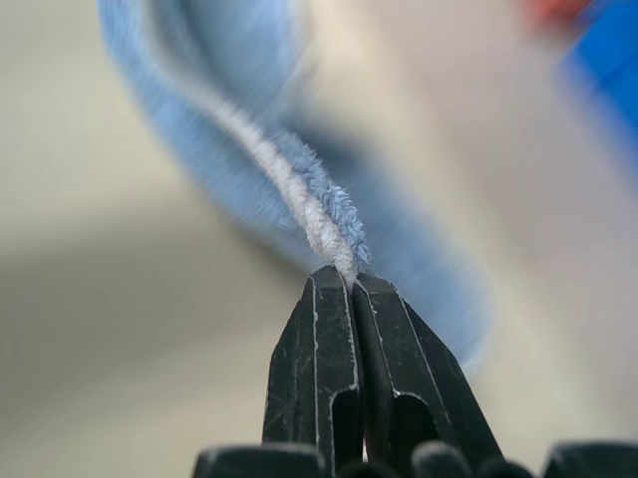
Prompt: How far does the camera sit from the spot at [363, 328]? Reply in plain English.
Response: Its depth is about 0.072 m.

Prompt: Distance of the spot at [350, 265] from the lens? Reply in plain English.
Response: Depth: 0.089 m.

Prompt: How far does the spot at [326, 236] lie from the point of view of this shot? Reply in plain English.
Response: Depth: 0.097 m.

